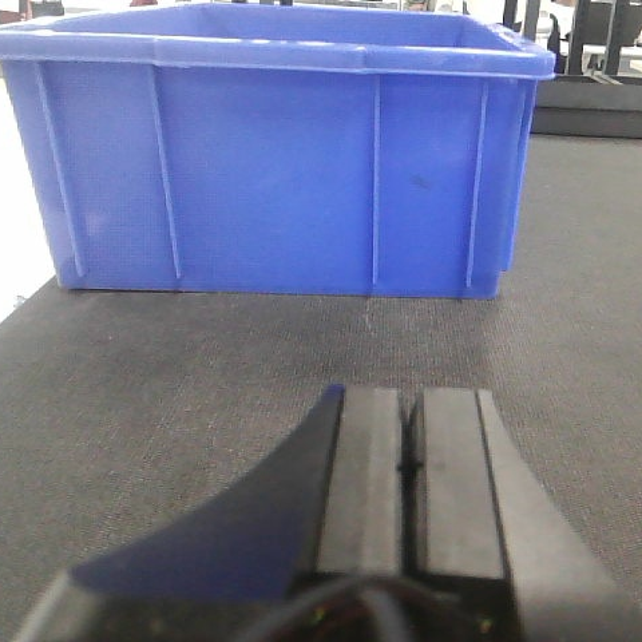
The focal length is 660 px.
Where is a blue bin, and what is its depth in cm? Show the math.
Pixel: (277, 149)
Edge pixels: (22, 141), (526, 153)
Span in pixels = √((526 − 22)² + (153 − 141)²) = 504 px
Physical span ≈ 31.4 cm
Distance = focal length × physical span / span in pixels = 660 × 31.4 / 504 = 41.1 cm
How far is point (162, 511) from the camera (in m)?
0.28
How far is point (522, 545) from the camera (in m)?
0.08
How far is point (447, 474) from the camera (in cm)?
8.9
